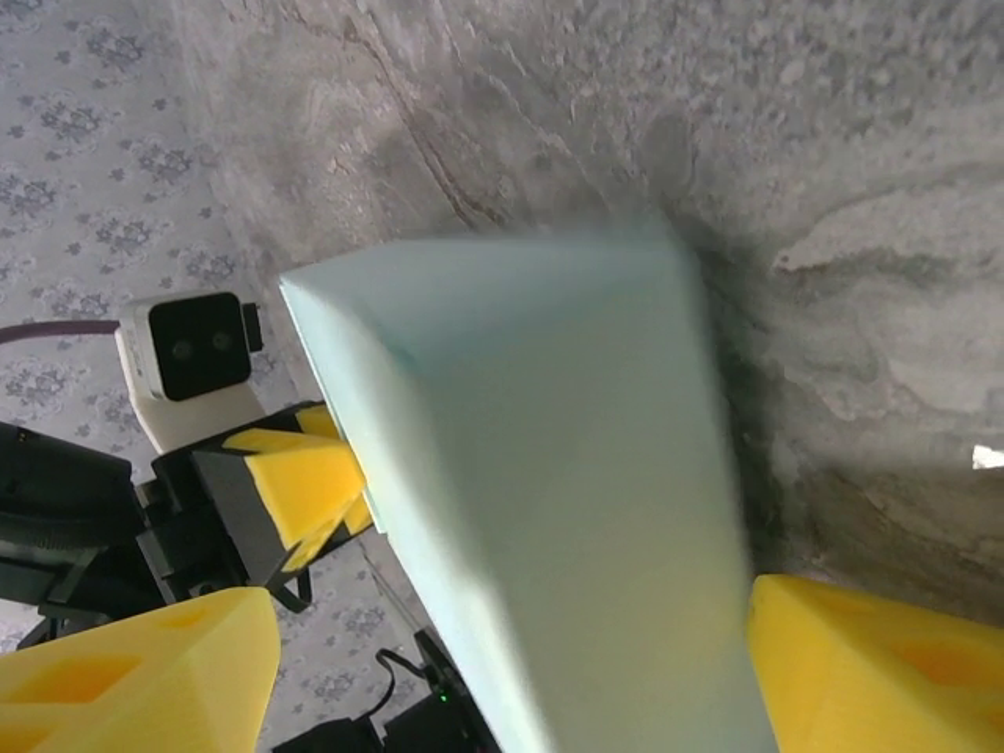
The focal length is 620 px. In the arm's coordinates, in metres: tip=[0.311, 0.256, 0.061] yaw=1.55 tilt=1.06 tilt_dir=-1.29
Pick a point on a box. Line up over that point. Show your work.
Box: pixel (534, 471)
Spot straight below the gripper: (729, 483)
Offset right in the picture ≈ -0.002 m
Offset up in the picture ≈ 0.027 m
Picture right, in the arm's axes = (cos(yaw), sin(yaw)) = (cos(1.55), sin(1.55)) = (0.021, 1.000)
Picture up, in the arm's axes = (-sin(yaw), cos(yaw)) = (-1.000, 0.021)
Move = offset right · picture right + offset up · picture up = -0.002 · (0.021, 1.000) + 0.027 · (-1.000, 0.021) = (-0.027, -0.001) m
New position = tip + move = (0.311, 0.256) + (-0.027, -0.001) = (0.284, 0.255) m
Length of the move = √((-0.027)² + (-0.001)²) = 0.027 m
Lined up to begin with (within 0.02 m)? 0.027 ≥ 0.02, so no
